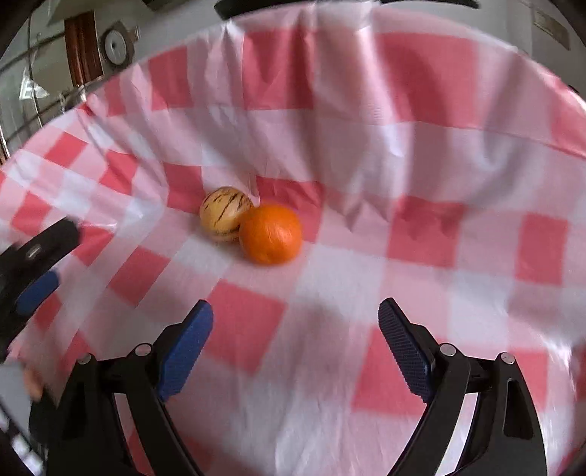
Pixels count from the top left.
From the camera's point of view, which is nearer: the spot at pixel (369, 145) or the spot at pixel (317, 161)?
spot at pixel (369, 145)
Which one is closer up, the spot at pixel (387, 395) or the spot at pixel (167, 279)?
spot at pixel (387, 395)
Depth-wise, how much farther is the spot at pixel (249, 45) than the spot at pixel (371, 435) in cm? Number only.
2.3
